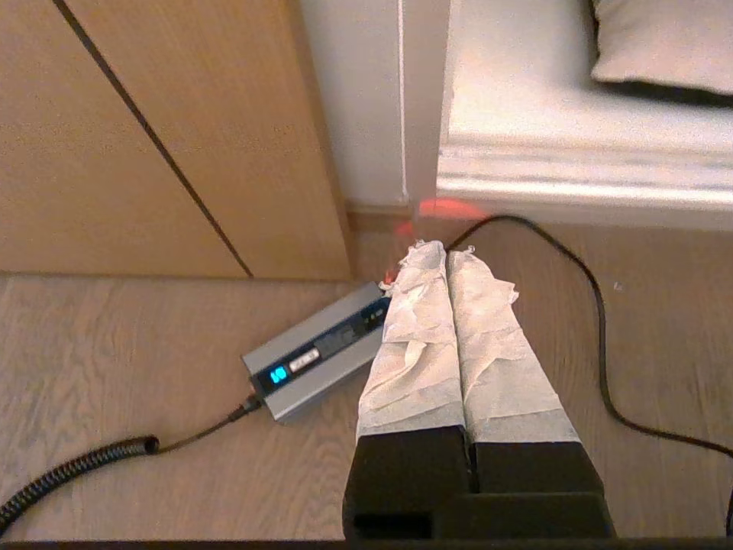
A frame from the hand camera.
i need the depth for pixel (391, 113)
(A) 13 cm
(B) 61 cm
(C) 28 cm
B
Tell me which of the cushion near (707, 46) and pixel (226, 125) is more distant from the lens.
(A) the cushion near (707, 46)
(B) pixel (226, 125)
A
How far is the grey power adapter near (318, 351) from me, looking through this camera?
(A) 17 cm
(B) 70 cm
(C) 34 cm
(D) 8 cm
B
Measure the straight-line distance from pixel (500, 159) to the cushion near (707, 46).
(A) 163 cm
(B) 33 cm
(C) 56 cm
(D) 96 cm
B
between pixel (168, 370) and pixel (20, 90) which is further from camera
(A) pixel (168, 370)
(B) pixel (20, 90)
A
